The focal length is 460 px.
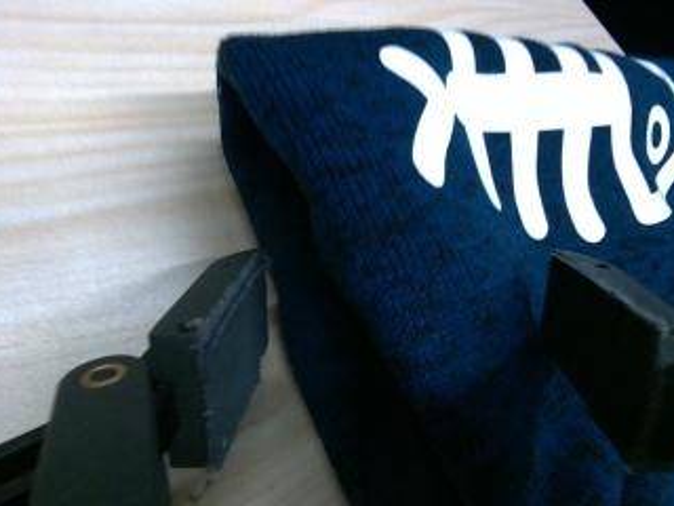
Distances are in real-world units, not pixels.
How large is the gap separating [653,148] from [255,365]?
15.3cm

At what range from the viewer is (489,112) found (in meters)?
0.120

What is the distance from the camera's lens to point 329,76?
0.310 ft

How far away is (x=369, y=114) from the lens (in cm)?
9.2

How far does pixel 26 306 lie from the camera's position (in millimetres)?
98

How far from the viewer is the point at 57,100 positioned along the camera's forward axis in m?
0.122

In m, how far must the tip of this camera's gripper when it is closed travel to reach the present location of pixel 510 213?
0.036

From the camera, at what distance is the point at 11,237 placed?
0.337 ft

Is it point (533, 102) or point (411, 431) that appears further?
point (533, 102)

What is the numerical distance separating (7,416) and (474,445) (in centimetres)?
8.6

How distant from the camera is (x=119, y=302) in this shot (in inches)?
4.13

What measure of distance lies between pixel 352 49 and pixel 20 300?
0.289 feet

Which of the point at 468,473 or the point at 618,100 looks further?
the point at 618,100

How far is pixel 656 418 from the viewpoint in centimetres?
6.2

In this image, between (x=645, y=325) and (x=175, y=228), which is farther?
(x=175, y=228)

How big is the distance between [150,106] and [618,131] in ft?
0.459

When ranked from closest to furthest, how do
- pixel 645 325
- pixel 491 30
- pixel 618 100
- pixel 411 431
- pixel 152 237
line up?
pixel 645 325, pixel 411 431, pixel 152 237, pixel 618 100, pixel 491 30

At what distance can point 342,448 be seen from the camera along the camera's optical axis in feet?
0.342

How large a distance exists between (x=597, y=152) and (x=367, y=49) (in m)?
0.080

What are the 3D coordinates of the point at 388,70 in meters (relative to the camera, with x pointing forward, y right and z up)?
(0.102, 0.012, 0.041)

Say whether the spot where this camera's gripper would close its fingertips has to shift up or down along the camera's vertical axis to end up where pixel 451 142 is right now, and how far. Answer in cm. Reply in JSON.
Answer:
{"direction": "up", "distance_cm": 3.4}

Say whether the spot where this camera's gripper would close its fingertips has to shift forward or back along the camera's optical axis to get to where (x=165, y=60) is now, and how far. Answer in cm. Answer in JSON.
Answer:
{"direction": "forward", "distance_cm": 2.9}

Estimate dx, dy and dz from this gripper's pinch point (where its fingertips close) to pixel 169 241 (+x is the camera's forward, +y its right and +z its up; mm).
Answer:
(3, -58, 10)

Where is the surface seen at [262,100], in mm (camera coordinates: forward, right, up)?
(91, -15, 30)

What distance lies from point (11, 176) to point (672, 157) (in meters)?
0.206

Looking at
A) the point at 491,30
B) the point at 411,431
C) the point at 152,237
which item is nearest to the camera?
the point at 411,431

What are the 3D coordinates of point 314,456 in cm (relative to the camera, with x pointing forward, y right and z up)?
(10.6, -0.5, -4.7)
